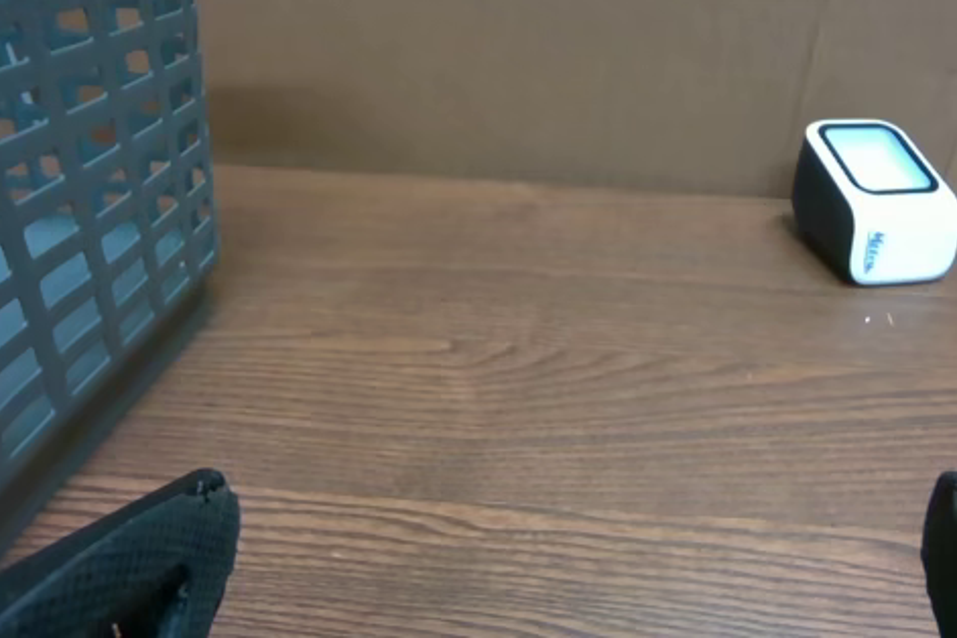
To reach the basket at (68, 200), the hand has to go left.
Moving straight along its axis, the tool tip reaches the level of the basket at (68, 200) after 17cm.
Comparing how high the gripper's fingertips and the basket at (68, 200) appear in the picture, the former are lower.
